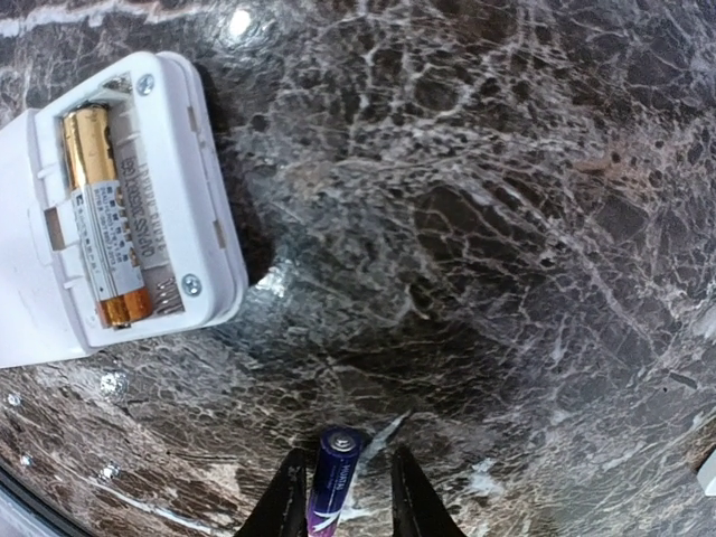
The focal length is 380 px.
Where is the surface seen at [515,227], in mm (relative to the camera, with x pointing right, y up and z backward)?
(33, 8, -70)

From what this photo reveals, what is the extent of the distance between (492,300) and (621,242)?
32 millimetres

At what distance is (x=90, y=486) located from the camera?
0.124 meters

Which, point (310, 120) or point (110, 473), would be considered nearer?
point (310, 120)

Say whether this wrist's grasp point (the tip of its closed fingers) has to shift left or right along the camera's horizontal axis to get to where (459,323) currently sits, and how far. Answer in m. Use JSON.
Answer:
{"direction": "right", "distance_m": 0.023}

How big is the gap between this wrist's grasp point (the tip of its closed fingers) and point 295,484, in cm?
2.1

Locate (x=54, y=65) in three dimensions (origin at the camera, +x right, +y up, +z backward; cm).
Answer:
(-7.2, 5.0, -6.6)

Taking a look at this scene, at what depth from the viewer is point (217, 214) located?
6.5cm

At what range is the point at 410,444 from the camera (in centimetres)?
9.2

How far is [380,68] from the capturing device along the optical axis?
2.47 inches

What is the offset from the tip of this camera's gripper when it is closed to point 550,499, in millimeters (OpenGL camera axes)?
(66, -23, -4)

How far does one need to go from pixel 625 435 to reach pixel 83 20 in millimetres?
182

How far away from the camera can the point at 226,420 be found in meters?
0.095

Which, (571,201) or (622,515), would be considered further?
(622,515)

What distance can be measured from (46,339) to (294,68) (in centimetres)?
7.7

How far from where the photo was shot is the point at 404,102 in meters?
0.064

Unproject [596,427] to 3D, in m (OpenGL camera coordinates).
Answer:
(0.070, -0.044, -0.086)

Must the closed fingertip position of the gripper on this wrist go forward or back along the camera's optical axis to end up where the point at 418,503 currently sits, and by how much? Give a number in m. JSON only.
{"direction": "back", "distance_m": 0.027}

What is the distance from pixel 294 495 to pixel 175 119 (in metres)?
0.078

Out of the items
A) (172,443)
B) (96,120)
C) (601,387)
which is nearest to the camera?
(96,120)

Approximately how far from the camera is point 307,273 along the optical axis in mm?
78

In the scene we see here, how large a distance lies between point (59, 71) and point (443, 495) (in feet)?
0.510

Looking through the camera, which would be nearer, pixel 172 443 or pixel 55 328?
pixel 55 328

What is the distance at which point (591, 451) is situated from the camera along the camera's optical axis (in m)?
0.089

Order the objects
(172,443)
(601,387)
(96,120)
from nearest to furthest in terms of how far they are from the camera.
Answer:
(96,120), (601,387), (172,443)

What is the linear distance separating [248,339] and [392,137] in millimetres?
54

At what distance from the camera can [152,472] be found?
11.1cm
